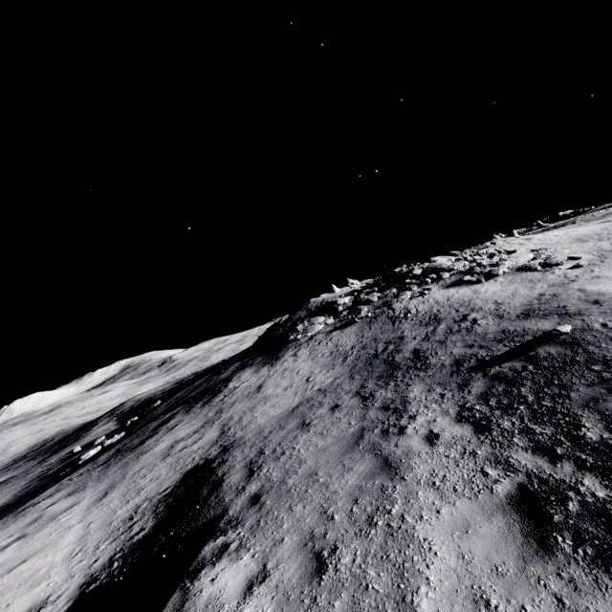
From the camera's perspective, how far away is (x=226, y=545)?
225 inches

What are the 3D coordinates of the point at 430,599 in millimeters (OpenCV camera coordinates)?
(1410, 3311, 3457)

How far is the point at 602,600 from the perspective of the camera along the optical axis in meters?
2.99

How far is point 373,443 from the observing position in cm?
722

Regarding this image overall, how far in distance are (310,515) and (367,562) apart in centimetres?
167

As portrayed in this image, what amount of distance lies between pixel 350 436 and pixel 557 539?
4.77 meters

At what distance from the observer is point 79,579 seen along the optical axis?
23.2 ft

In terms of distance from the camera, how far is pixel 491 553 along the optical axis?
376 centimetres

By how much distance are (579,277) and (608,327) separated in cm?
746

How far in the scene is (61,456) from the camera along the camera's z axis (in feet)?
87.6

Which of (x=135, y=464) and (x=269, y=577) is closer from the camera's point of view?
(x=269, y=577)

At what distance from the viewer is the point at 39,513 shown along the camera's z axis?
10.2 metres

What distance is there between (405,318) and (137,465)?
44.9 ft

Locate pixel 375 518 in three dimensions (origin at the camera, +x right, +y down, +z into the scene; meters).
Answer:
(1.12, 3.43, 4.94)

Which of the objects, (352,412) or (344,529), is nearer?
(344,529)

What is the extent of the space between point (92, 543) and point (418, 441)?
8851 mm

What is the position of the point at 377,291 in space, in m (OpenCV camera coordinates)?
(5.59, -1.16, 24.00)

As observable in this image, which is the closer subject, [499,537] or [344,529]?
[499,537]

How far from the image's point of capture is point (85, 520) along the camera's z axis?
9078 millimetres

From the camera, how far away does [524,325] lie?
10.4 meters

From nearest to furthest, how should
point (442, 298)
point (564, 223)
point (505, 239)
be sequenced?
1. point (442, 298)
2. point (505, 239)
3. point (564, 223)

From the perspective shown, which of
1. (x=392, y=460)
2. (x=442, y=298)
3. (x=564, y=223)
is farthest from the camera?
(x=564, y=223)

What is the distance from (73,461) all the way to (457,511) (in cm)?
2353
